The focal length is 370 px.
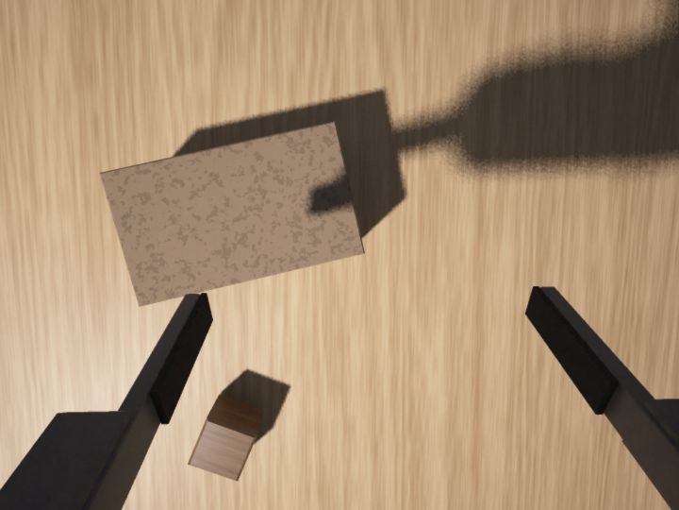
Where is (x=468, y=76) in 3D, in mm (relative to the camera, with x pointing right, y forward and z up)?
(77, 224, 107)

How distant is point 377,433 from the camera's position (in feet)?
0.792

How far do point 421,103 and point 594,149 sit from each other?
0.114m

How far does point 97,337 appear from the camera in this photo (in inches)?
8.79

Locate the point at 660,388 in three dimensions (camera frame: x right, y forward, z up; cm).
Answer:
(21.7, 25.2, -9.0)

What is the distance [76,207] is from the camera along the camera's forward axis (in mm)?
215

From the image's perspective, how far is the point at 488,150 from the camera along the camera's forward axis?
0.229 metres

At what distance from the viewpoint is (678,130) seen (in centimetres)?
23.6

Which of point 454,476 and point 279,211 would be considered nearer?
point 279,211

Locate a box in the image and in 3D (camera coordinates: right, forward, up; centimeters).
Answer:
(234, 212), at (-4.9, 17.3, 1.9)

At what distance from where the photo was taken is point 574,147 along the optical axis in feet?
0.762

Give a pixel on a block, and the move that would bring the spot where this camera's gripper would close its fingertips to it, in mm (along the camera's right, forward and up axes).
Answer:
(226, 437), offset (-71, 86, -85)

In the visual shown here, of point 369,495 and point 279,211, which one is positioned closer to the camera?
point 279,211

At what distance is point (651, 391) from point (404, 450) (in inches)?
6.76

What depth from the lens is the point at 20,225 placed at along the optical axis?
0.703 ft

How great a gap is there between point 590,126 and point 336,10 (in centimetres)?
17.0

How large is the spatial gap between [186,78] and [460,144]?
0.165 metres

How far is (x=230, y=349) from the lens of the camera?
229mm

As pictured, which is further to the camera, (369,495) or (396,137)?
(369,495)
